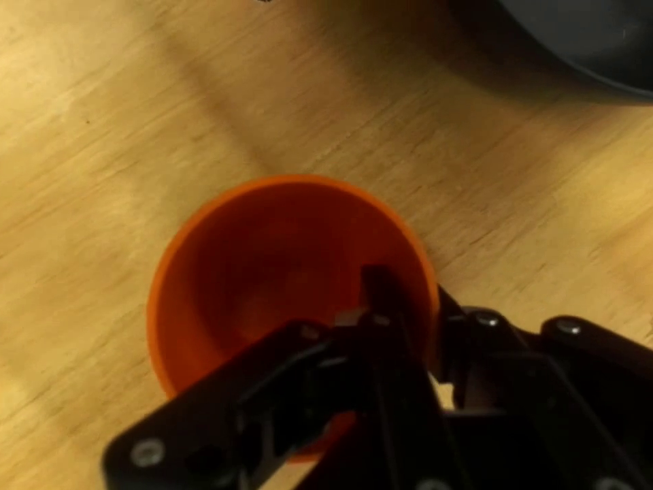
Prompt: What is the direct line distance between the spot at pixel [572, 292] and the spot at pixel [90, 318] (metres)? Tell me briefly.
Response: Roughly 0.211 m in a straight line.

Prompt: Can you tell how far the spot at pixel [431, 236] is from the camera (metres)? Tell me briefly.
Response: Approximately 0.222 m.

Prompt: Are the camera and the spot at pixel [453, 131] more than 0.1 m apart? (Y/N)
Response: Y.

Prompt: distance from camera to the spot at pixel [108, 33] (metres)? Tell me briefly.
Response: 0.201 m, roughly.

